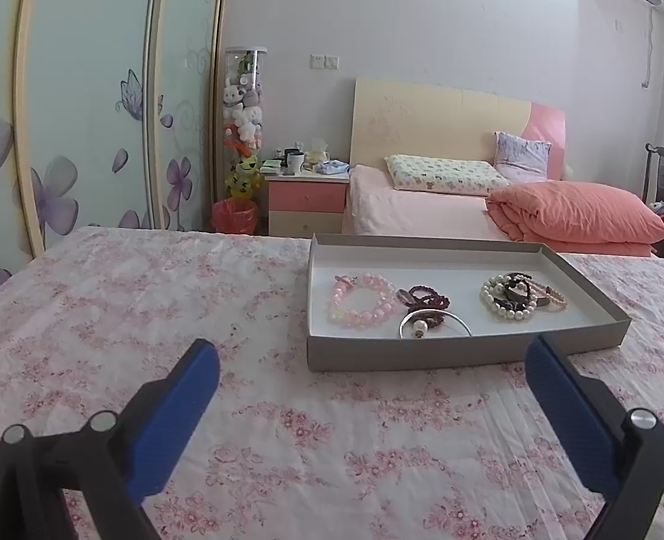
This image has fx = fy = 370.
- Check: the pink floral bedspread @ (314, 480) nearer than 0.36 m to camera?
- yes
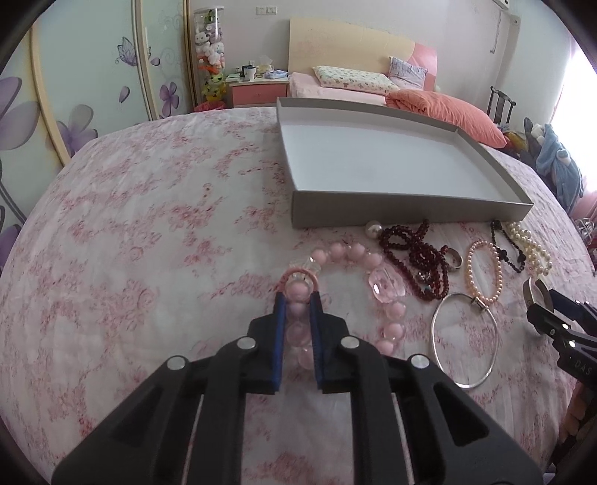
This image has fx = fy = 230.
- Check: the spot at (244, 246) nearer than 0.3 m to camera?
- yes
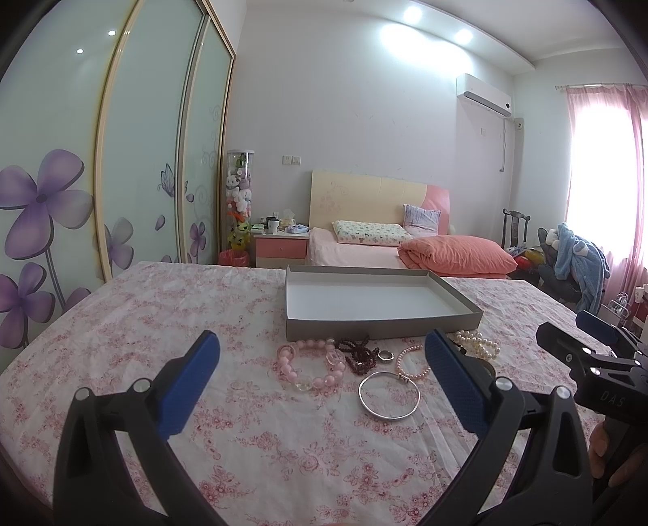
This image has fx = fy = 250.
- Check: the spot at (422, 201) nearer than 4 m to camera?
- yes
